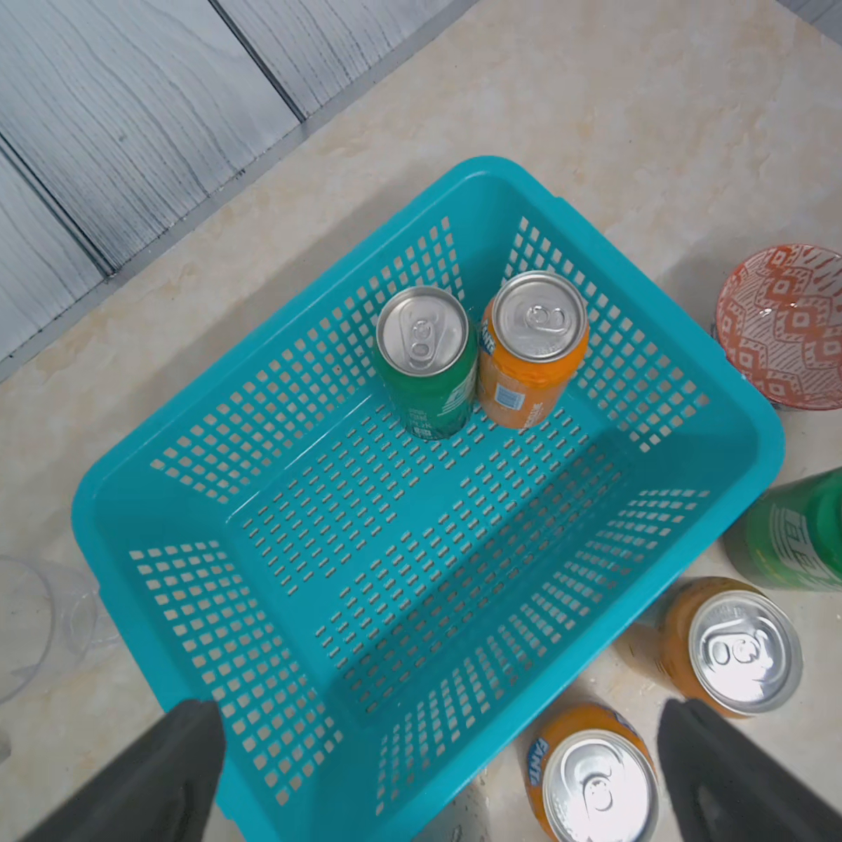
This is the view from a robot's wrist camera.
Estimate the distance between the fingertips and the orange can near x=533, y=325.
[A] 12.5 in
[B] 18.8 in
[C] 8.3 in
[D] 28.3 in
[C] 8.3 in

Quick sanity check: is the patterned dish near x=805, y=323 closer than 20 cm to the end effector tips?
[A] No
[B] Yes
[A] No

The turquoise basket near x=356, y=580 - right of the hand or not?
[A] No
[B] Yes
[A] No

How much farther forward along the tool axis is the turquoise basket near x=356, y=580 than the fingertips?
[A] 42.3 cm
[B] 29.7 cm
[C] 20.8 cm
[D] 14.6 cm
[C] 20.8 cm

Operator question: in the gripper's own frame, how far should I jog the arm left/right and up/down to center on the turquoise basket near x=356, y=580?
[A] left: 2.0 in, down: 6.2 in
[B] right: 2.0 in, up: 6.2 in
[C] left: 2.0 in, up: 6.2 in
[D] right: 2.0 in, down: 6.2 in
[A] left: 2.0 in, down: 6.2 in

